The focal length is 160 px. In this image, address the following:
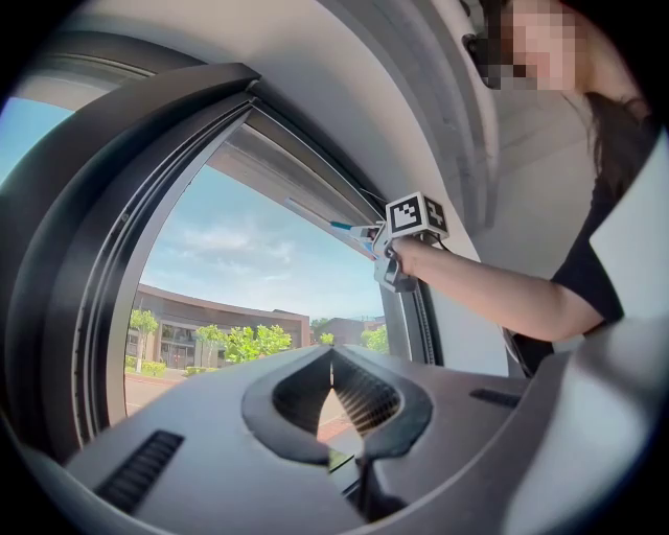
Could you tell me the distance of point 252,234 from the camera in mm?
369

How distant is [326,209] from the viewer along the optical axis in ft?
1.867

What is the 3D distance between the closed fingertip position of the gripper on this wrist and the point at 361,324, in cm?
48.1

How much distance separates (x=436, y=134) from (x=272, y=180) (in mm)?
610

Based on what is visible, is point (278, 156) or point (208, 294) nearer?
point (208, 294)

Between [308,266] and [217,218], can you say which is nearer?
[217,218]

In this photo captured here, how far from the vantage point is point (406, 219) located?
0.224 metres

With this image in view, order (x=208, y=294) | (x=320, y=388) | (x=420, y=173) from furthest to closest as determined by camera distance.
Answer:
1. (x=420, y=173)
2. (x=208, y=294)
3. (x=320, y=388)

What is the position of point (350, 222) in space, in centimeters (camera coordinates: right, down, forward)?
(8.3, -18.8, 64.8)

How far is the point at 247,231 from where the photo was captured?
359mm

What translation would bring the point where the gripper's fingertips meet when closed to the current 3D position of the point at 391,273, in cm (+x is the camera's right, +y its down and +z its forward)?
(10.0, -4.1, 16.2)

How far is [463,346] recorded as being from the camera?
47.2cm

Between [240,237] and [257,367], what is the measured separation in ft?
1.149

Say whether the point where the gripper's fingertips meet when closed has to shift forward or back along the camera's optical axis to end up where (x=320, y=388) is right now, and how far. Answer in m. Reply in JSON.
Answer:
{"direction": "back", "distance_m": 0.024}

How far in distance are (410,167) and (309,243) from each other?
50.0cm

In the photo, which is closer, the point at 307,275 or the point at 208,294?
the point at 208,294

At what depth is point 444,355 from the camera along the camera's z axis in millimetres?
506

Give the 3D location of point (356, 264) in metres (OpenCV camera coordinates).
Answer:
(0.102, -0.007, 0.613)

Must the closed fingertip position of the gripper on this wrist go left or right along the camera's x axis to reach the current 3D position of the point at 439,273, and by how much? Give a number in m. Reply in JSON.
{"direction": "right", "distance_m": 0.166}

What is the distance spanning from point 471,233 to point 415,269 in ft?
1.921

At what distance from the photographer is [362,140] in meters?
0.443

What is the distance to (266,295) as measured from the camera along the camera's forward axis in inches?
14.19

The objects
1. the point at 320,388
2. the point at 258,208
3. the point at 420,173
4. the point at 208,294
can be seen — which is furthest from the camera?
the point at 420,173

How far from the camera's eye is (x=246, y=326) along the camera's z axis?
1.028 feet

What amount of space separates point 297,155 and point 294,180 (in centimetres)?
8.1

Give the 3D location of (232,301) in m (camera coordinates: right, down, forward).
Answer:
(-0.211, 0.075, 0.304)

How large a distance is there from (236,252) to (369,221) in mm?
577
